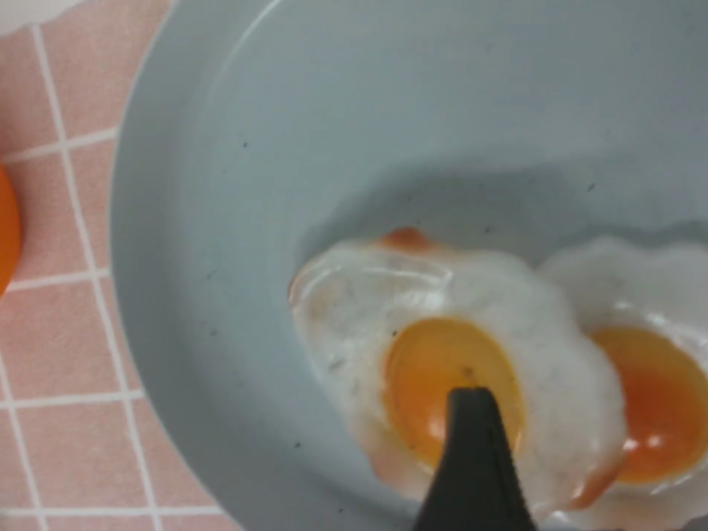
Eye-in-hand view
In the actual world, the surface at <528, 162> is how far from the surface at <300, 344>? About 3.2 inches.
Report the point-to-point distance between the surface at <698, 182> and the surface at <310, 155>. About 3.8 inches.
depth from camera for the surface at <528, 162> About 6.4 inches.
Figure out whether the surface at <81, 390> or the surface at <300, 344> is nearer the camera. The surface at <300, 344>.
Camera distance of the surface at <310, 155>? About 7.2 inches.
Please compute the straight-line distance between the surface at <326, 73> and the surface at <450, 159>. About 1.6 inches.
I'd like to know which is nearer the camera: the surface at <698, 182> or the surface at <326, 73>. The surface at <698, 182>.
